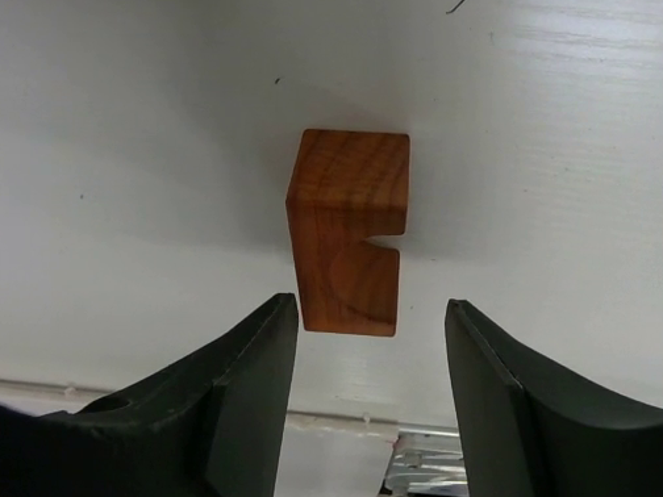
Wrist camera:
Q: Locate the notched block with one point. Not visible? Then just say skip.
A: (347,234)
Q: Is the surface at (655,96) out past 0.2 metres from the camera?
A: nope
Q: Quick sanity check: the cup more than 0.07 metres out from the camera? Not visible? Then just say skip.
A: skip
